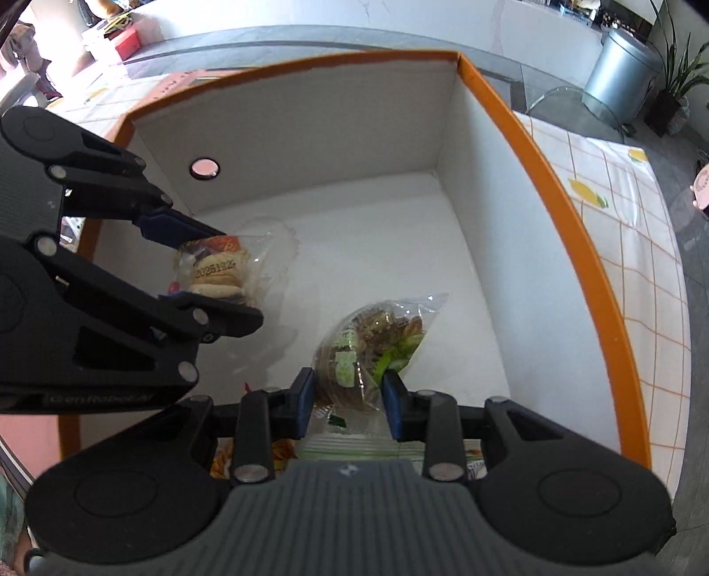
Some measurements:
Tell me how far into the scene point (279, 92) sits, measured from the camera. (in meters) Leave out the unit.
0.171
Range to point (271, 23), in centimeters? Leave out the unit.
119.9
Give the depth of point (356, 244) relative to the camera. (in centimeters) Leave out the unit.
23.8
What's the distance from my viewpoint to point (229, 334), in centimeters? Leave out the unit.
14.6
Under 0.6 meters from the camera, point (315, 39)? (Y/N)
N
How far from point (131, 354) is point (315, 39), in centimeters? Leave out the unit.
154.4
